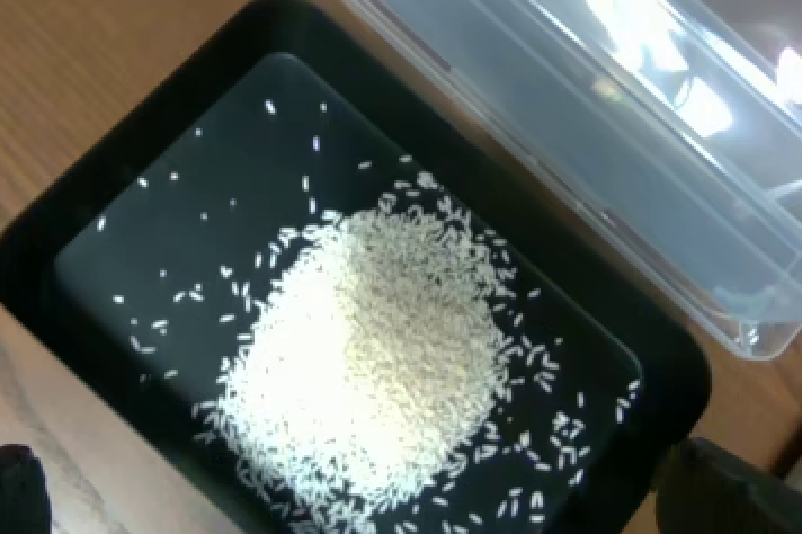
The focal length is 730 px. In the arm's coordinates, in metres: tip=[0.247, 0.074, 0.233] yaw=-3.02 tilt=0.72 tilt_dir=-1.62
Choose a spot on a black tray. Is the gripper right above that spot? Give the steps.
Black tray: at (280, 59)
Spot straight below the gripper: (265, 429)
Offset right in the image: about 0.002 m
Offset up in the image: about 0.179 m
Image right, in the arm's axes = (cos(yaw), sin(yaw)) = (cos(-3.02), sin(-3.02)) = (-0.993, -0.121)
Image up, in the arm's axes = (-sin(yaw), cos(yaw)) = (0.121, -0.993)
Move = offset right * image right + offset up * image up = 0.002 * (-0.993, -0.121) + 0.179 * (0.121, -0.993) = (0.020, -0.178) m
New position = tip + move = (0.247, 0.074) + (0.020, -0.178) = (0.267, -0.104) m
Length of the move = sqrt(0.020^2 + (-0.178)^2) = 0.179 m
Lined up (within 0.02 m)? 0.179 >= 0.02, so no
